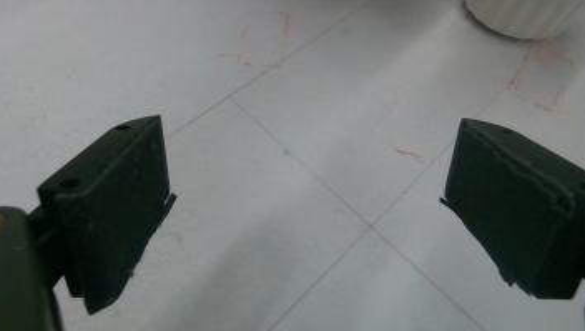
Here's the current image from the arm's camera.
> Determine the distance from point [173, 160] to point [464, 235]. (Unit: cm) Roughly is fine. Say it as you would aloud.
Thirteen centimetres
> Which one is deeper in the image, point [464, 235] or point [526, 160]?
Point [464, 235]
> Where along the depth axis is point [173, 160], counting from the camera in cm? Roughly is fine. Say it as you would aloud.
Sixteen centimetres
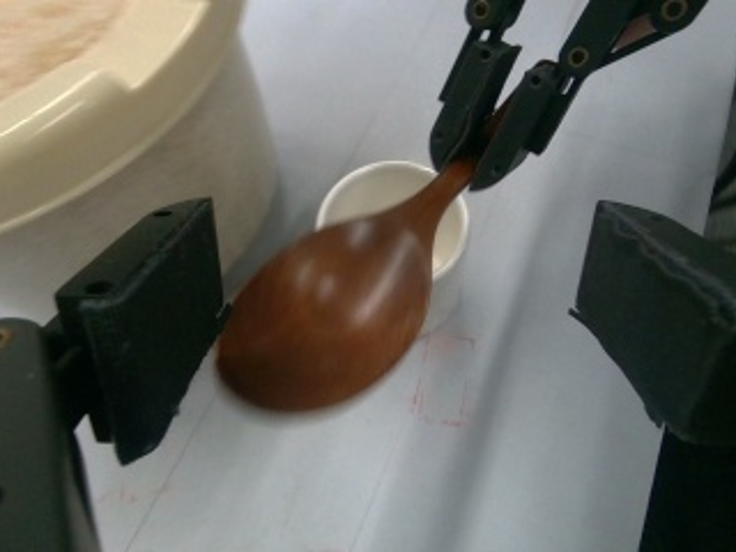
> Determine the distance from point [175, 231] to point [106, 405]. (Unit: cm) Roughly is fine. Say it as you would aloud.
Three centimetres
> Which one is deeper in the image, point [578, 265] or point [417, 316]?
Point [578, 265]
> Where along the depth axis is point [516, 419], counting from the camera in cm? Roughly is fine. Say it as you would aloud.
Twenty-three centimetres
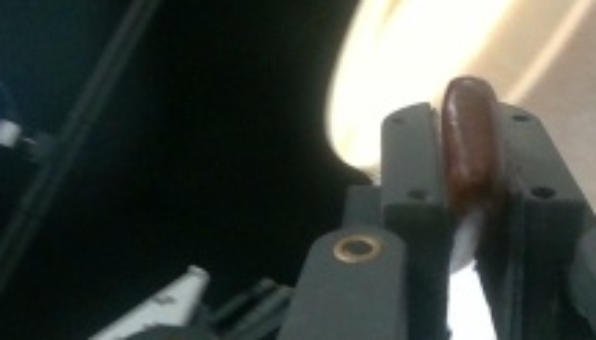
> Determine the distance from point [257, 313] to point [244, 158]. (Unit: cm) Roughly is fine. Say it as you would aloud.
Eighty-four centimetres
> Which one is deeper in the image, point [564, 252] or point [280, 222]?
Point [280, 222]
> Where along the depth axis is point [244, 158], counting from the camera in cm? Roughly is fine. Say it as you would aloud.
One hundred twenty-seven centimetres
